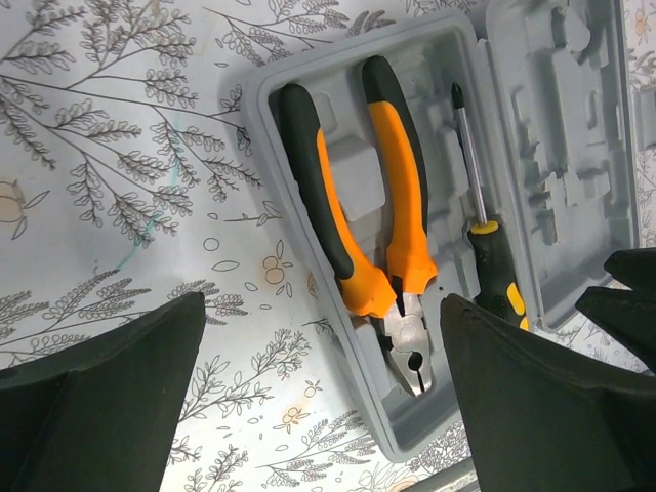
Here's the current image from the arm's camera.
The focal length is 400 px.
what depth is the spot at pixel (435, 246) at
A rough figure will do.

0.21 metres.

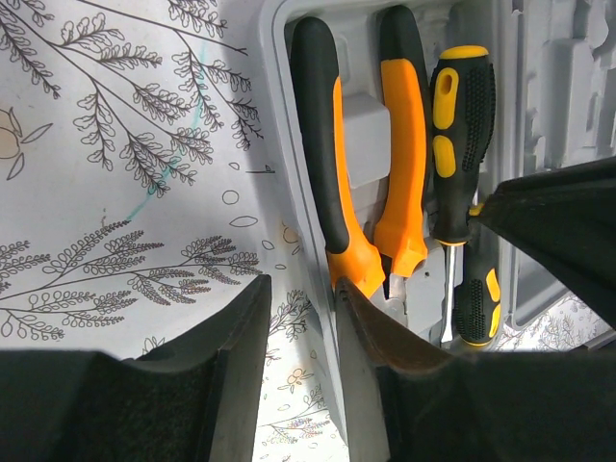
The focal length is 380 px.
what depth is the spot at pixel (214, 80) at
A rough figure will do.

0.13 metres.

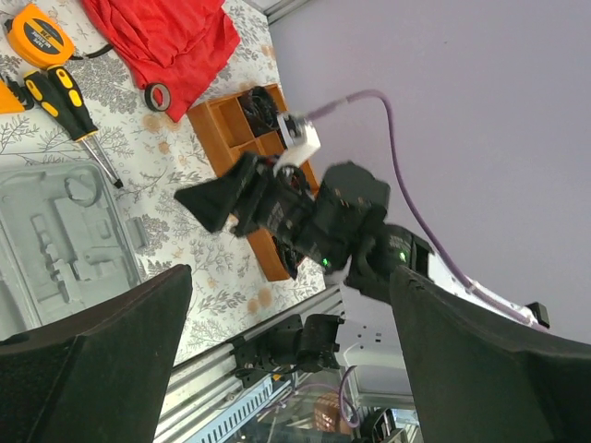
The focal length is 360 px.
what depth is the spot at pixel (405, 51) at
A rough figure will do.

0.79 metres.

